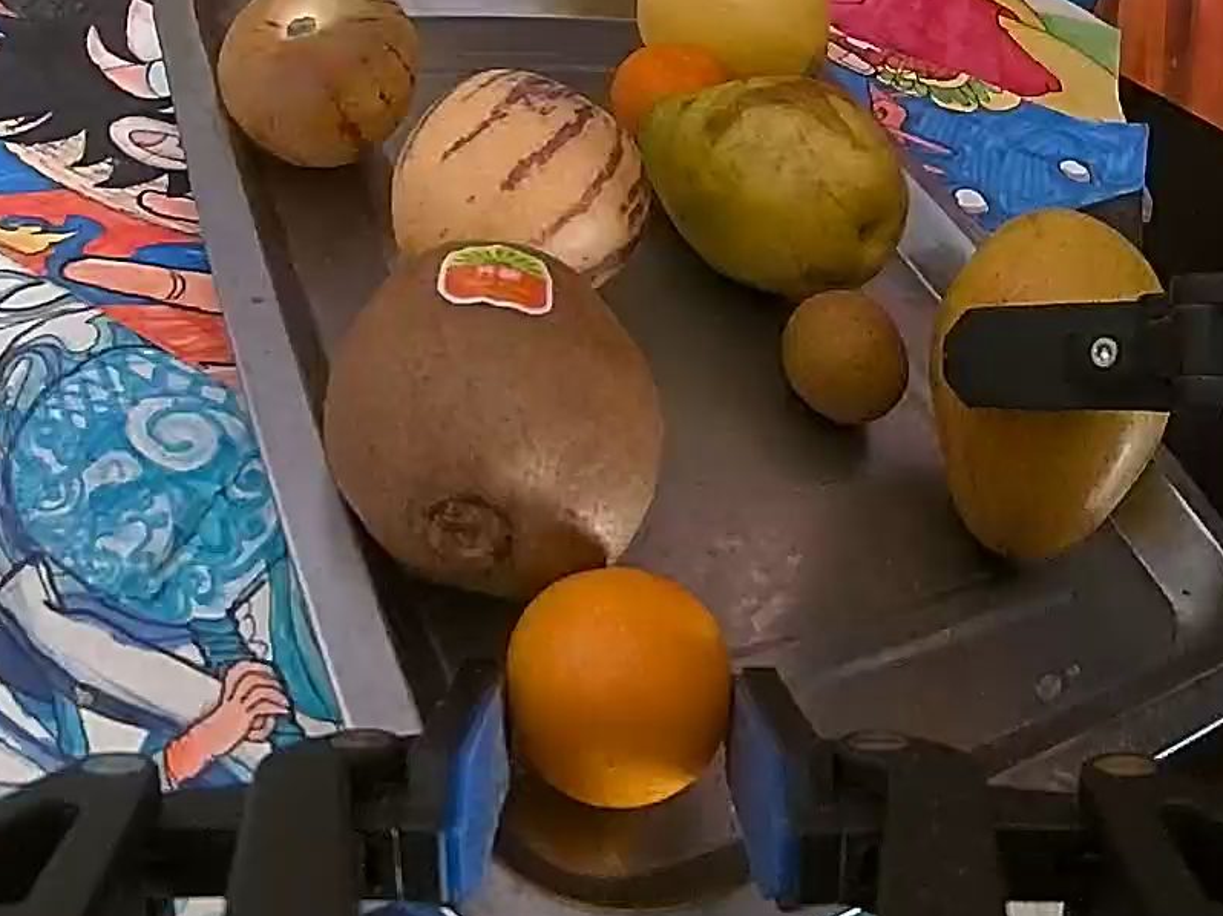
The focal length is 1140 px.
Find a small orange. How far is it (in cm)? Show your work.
Location: (616, 673)
Edge pixels: (617, 567), (617, 808)
Span in pixels = 808 − 567 = 241 px
True span ≈ 3.2 cm
Distance = focal length × true span ÷ span in pixels = 1140 × 3.2 ÷ 241 = 15.1 cm
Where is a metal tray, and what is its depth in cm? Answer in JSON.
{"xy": [820, 543], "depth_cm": 22.3}
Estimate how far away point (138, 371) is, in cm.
20.3
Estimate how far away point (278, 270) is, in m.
0.222
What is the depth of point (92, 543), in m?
0.174
